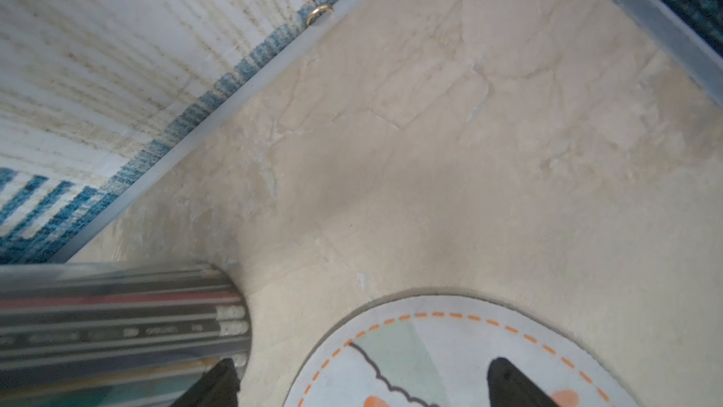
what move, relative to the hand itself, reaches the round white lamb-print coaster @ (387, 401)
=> right by 1.2 cm, down by 4.8 cm, forward by 2.3 cm
